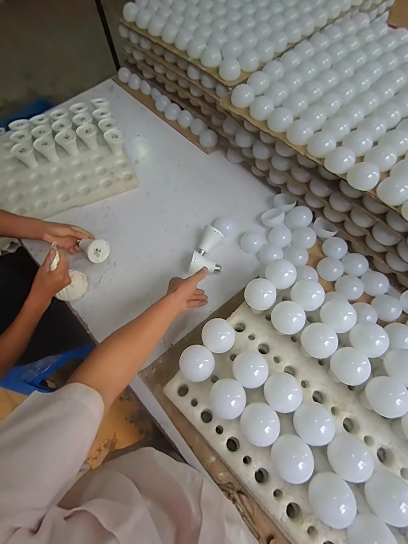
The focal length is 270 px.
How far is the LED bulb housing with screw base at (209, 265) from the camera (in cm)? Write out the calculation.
Opposite edges: (188, 268), (221, 268)
Actual size ≈ 8.7 cm
Size in pixels = 221 - 188 = 33 px
Depth = focal length * actual size / size in pixels = 270 * 8.7 / 33 = 71.2 cm
